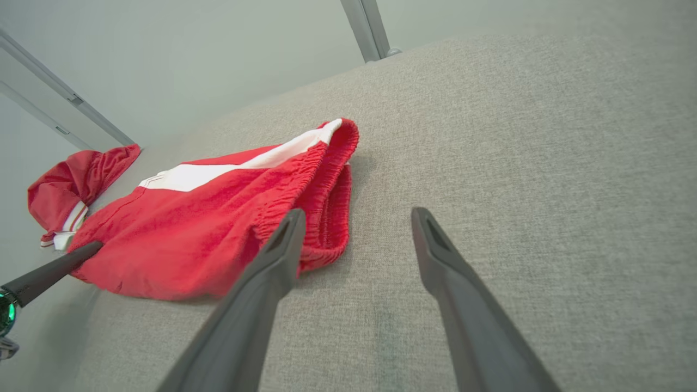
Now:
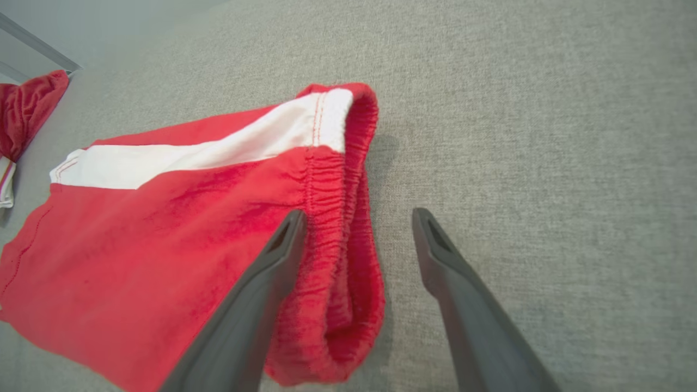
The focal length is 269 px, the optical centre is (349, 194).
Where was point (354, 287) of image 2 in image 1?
[328, 243]
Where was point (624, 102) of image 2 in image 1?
[496, 127]
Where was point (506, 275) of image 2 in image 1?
hidden
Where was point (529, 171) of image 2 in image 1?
[438, 169]
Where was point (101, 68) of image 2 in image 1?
[168, 142]
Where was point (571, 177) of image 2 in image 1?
[463, 169]
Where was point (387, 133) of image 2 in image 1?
[358, 158]
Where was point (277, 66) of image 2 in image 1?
[294, 130]
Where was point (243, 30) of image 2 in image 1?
[274, 113]
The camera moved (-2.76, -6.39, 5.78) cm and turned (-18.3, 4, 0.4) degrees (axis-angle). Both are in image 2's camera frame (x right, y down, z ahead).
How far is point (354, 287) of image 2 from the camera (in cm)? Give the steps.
In image 1: (328, 243)
Lens distortion: small
Corrected for the turn = (328, 243) rotated by (18.3, -4, -0.4) degrees = (309, 157)
Shift in y = 157 - 287 = -130 px
Pixels from centre = 157 - 194 = -37 px
Depth = (focal length * move down - pixels from centre * move ahead) / shift = (269 * (-6.39) - (-37) * 5.78) / (-130) = (-1718.91 - (-213.86)) / (-130) = -1505.05 / (-130) = 11.6 cm
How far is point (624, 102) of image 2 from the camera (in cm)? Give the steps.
In image 1: (496, 127)
Lens distortion: too large to triangulate
Depth ~ 10.7 cm
